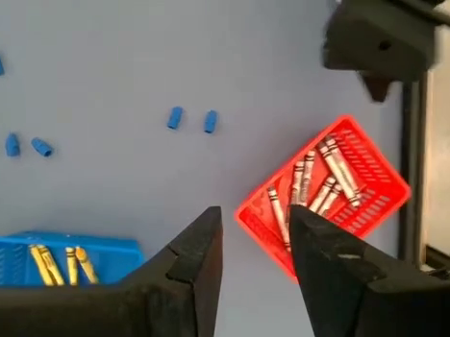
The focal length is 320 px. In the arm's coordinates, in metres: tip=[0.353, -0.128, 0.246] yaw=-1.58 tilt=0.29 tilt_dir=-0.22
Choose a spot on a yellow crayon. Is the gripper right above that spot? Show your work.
Yellow crayon: at (82, 254)
Where the gripper would land: (221, 171)
Offset right in the image ≈ -0.136 m
Offset up in the image ≈ -0.075 m
Image right, in the arm's axes = (cos(yaw), sin(yaw)) = (cos(-1.58), sin(-1.58)) = (-0.009, -1.000)
Image up, in the arm's axes = (-sin(yaw), cos(yaw)) = (1.000, -0.009)
Move = offset right × image right + offset up × image up = -0.136 × (-0.009, -1.000) + (-0.075) × (1.000, -0.009) = (-0.074, 0.137) m
Target = tip + move = (0.353, -0.128) + (-0.074, 0.137) = (0.279, 0.009) m
Length of the move = √((-0.074)² + 0.137²) = 0.156 m
Lined up (within 0.02 m)? 0.156 ≥ 0.02, so no
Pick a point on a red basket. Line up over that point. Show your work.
Red basket: at (385, 188)
Where the gripper would land: (221, 171)
Offset right in the image ≈ 0.177 m
Offset up in the image ≈ -0.017 m
Image right, in the arm's axes = (cos(yaw), sin(yaw)) = (cos(-1.58), sin(-1.58)) = (-0.009, -1.000)
Image up, in the arm's axes = (-sin(yaw), cos(yaw)) = (1.000, -0.009)
Move = offset right × image right + offset up × image up = 0.177 × (-0.009, -1.000) + (-0.017) × (1.000, -0.009) = (-0.019, -0.177) m
Target = tip + move = (0.353, -0.128) + (-0.019, -0.177) = (0.334, -0.305) m
Length of the move = √((-0.019)² + (-0.177)²) = 0.178 m
Lined up before moving (within 0.02 m)? 0.178 ≥ 0.02, so no
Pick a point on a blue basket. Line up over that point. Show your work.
Blue basket: at (9, 269)
Where the gripper would land: (221, 171)
Offset right in the image ≈ -0.224 m
Offset up in the image ≈ -0.100 m
Image right, in the arm's axes = (cos(yaw), sin(yaw)) = (cos(-1.58), sin(-1.58)) = (-0.009, -1.000)
Image up, in the arm's axes = (-sin(yaw), cos(yaw)) = (1.000, -0.009)
Move = offset right × image right + offset up × image up = -0.224 × (-0.009, -1.000) + (-0.100) × (1.000, -0.009) = (-0.098, 0.225) m
Target = tip + move = (0.353, -0.128) + (-0.098, 0.225) = (0.255, 0.097) m
Length of the move = √((-0.098)² + 0.225²) = 0.245 m
Lined up before moving (within 0.02 m)? 0.245 ≥ 0.02, so no
